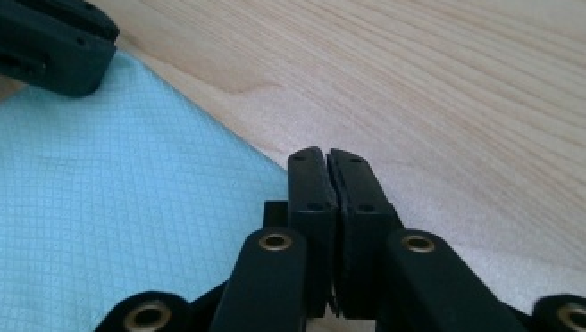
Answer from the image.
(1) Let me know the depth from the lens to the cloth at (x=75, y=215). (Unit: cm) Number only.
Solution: 12
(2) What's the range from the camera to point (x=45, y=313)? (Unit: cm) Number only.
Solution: 11
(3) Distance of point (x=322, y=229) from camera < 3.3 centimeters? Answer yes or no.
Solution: no
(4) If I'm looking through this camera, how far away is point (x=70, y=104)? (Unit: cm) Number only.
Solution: 14
